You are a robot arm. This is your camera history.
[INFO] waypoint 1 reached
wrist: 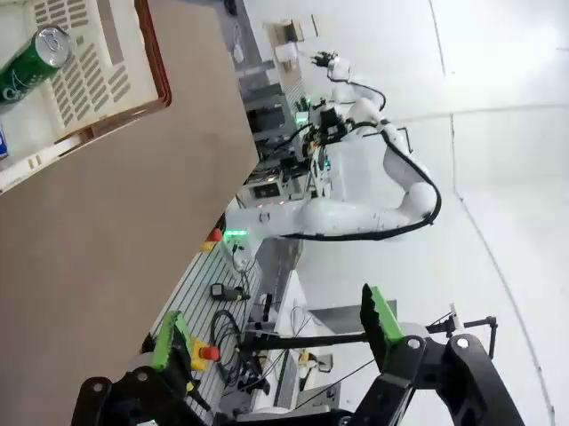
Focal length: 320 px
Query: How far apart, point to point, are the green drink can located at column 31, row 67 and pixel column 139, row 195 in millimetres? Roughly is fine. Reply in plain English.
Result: Pixel column 139, row 195 lies at a distance from the green drink can located at column 31, row 67 of about 339 mm.
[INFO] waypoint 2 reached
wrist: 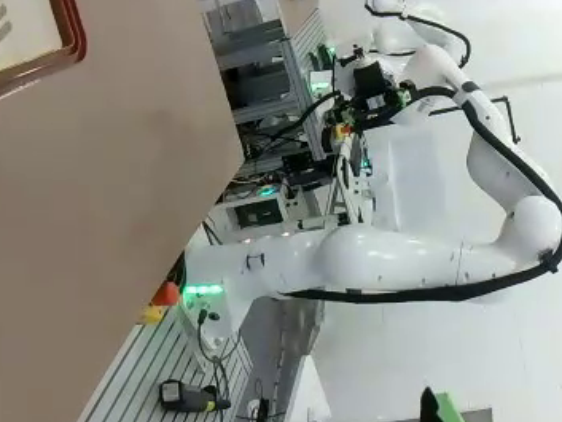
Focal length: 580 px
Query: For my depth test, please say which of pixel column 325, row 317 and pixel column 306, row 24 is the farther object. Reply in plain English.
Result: Of pixel column 325, row 317 and pixel column 306, row 24, the more distant from the viewpoint is pixel column 325, row 317.
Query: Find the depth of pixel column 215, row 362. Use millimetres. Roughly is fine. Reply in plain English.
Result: The distance between the lens and pixel column 215, row 362 is 1190 mm.
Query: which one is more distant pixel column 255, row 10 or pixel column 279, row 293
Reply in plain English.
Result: As for pixel column 255, row 10 and pixel column 279, row 293, the farther away is pixel column 255, row 10.
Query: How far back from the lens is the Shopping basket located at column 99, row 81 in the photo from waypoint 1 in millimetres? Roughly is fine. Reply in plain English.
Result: The estimated depth of the Shopping basket located at column 99, row 81 in the photo from waypoint 1 from the camera is 314 mm.
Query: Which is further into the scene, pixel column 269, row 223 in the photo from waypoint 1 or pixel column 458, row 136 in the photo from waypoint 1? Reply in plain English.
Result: Looking at pixel column 269, row 223 in the photo from waypoint 1 and pixel column 458, row 136 in the photo from waypoint 1, the one further back is pixel column 458, row 136 in the photo from waypoint 1.
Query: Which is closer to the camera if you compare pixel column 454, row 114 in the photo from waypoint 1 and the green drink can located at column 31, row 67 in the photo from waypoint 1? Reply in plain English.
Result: Of pixel column 454, row 114 in the photo from waypoint 1 and the green drink can located at column 31, row 67 in the photo from waypoint 1, the camera is closer to the green drink can located at column 31, row 67 in the photo from waypoint 1.
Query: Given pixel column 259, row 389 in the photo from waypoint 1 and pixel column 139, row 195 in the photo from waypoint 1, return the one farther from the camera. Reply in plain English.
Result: Between pixel column 259, row 389 in the photo from waypoint 1 and pixel column 139, row 195 in the photo from waypoint 1, the object deeper in the scene is pixel column 259, row 389 in the photo from waypoint 1.
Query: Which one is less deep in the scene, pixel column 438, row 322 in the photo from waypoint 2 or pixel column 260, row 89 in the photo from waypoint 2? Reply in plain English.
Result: Checking pixel column 438, row 322 in the photo from waypoint 2 against pixel column 260, row 89 in the photo from waypoint 2, the one with less depth is pixel column 260, row 89 in the photo from waypoint 2.
